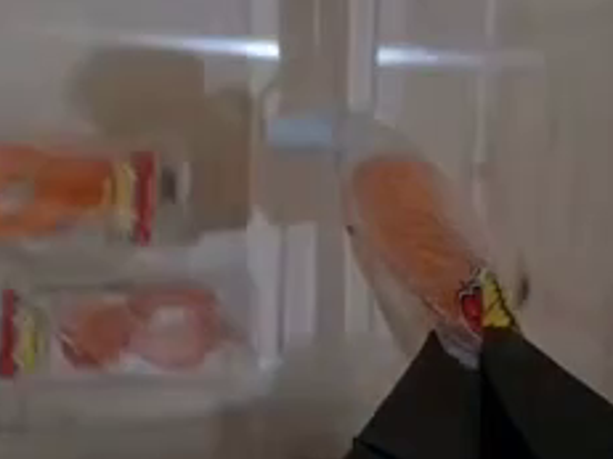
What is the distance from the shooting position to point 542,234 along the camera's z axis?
0.914 ft

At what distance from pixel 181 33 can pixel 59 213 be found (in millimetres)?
61

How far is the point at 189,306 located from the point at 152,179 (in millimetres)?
39

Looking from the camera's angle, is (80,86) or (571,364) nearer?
(80,86)

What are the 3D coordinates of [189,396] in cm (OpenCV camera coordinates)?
(-3.5, 5.1, 26.4)

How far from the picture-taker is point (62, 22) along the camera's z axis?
9.46 inches

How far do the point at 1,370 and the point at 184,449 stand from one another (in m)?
0.06

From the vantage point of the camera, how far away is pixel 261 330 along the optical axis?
0.870ft

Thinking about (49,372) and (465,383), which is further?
(49,372)

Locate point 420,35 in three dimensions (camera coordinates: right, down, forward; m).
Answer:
(0.035, -0.059, 0.260)

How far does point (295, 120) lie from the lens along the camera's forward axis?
0.843 ft

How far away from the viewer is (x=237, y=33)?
249 millimetres

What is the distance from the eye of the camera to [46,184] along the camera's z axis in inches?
9.53

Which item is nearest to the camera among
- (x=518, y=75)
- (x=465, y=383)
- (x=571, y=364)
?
(x=465, y=383)

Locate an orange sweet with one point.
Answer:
(415, 229)

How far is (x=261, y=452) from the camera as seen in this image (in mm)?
272

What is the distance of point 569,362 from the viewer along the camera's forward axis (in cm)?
28.8

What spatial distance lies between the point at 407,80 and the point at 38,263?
0.393 feet
